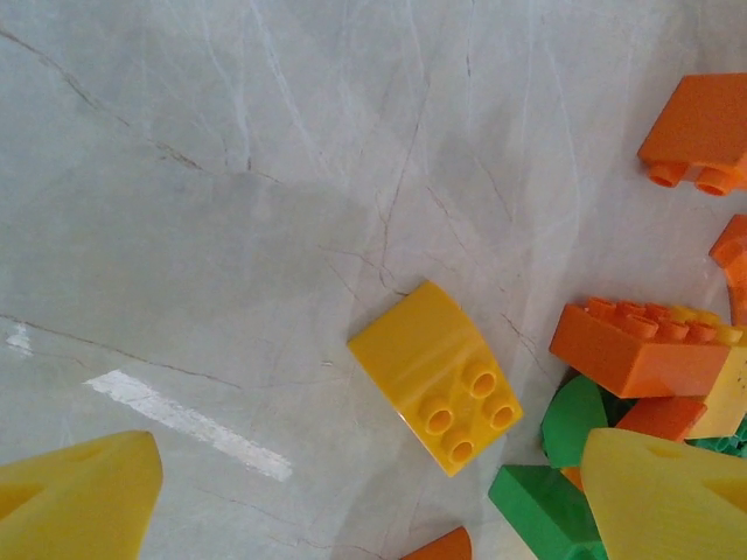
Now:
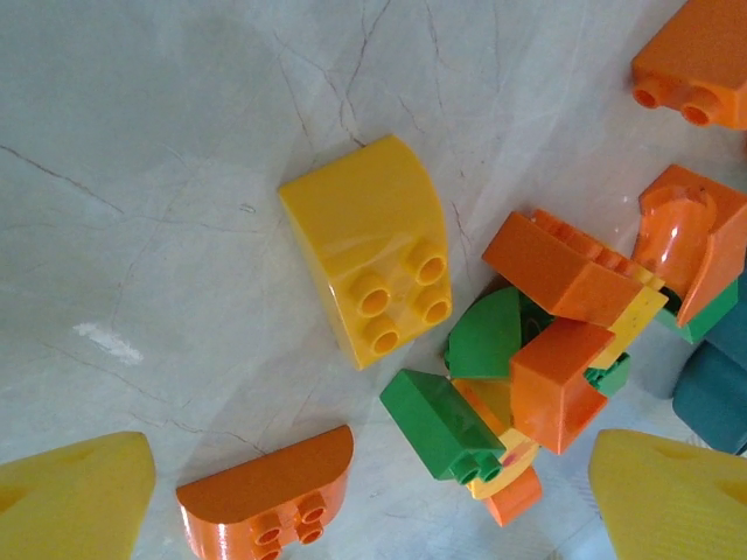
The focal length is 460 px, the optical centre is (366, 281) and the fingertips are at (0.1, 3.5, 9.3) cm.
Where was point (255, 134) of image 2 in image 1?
[320, 312]
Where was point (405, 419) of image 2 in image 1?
[515, 518]
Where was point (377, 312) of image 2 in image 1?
[444, 428]
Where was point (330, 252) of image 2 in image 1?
[394, 386]
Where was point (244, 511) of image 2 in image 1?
out of view
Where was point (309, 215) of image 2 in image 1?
[372, 361]
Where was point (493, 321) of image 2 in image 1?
[580, 407]
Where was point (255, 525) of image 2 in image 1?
out of view
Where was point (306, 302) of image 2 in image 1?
[393, 423]
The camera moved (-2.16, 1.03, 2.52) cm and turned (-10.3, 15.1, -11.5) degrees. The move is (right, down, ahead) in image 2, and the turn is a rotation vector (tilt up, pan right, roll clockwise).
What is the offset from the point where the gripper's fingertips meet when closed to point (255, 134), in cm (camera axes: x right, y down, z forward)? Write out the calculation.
Same point in image 1: (320, 312)
Lens distortion: small
Without the rotation = (320, 312) rotated by (10.3, -15.1, 11.5) degrees = (194, 205)
Disparity in y = 205 − 134 = 71 px
Pixels from centre = 205 − 281 = -76 px
Depth = (focal length × move down − pixels from centre × move ahead) / disparity = (460 × 1.03 − (-76) × 2.52) / 71 = (473.8 − (-191.52)) / 71 = 665.32 / 71 = 9.4 cm
Right of the camera = (x − centre x) × depth / focal length = (255 − 366) × 9.4 / 460 = -2.3 cm
Down from the camera = (y − centre y) × depth / focal length = (134 − 281) × 9.4 / 460 = -3.0 cm
From the fingertips = (right, down, depth) − fingertips = (-2.3, -3.0, 9.4) − (0.1, 3.5, 9.3) = (-2.4, -6.5, 0.1) cm
Between the fingers? no
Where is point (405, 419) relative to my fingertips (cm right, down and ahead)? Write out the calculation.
Same point in image 1: (515, 518)
Lens distortion: small
Without the rotation = (515, 518) rotated by (10.3, -15.1, 11.5) degrees = (347, 426)
Disparity in x = 347 − 405 = -58 px
Pixels from centre = 347 − 366 = -19 px
Depth = (focal length × move right − pixels from centre × move ahead) / disparity = (460 × (-2.16) − (-19) × 2.52) / (-58) = (-993.6 − (-47.88)) / (-58) = -945.72 / (-58) = 16.3 cm
Right of the camera = (x − centre x) × depth / focal length = (405 − 366) × 16.3 / 460 = 1.4 cm
Down from the camera = (y − centre y) × depth / focal length = (419 − 281) × 16.3 / 460 = 4.9 cm
From the fingertips = (right, down, depth) − fingertips = (1.4, 4.9, 16.3) − (0.1, 3.5, 9.3) = (1.3, 1.4, 7.0) cm
Between the fingers? no
